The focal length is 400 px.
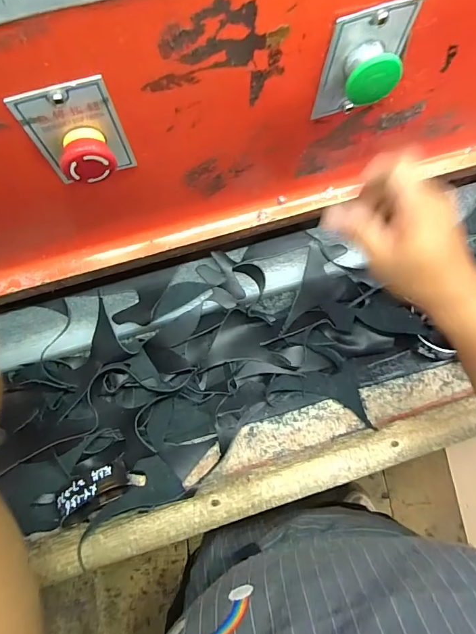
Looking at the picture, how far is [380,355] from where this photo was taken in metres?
0.500

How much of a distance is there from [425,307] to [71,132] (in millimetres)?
298

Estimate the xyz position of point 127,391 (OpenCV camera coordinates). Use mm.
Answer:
(-136, 92, 494)

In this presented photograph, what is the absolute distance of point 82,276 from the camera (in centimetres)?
45.4

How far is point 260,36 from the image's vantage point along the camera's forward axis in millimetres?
252

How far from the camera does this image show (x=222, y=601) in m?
0.267

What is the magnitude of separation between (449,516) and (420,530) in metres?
0.100

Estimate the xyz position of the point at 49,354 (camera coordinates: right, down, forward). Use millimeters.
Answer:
(-217, 43, 458)

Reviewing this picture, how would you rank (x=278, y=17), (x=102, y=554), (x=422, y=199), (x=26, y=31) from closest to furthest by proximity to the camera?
(x=26, y=31), (x=278, y=17), (x=422, y=199), (x=102, y=554)

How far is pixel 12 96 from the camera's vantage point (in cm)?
23.9

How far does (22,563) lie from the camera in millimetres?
320

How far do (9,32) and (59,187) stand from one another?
13.9 centimetres

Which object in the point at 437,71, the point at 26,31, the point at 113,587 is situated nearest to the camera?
the point at 26,31

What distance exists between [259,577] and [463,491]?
1.376m

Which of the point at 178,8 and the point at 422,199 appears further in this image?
the point at 422,199

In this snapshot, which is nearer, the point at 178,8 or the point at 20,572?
the point at 178,8

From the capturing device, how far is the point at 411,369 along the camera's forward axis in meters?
0.492

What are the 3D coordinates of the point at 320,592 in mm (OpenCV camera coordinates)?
(50, 168, 250)

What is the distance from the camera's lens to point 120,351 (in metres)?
0.490

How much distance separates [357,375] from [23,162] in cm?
40.6

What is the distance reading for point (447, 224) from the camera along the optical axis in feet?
0.974

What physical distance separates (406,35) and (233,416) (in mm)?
389

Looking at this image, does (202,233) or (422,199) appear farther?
(202,233)
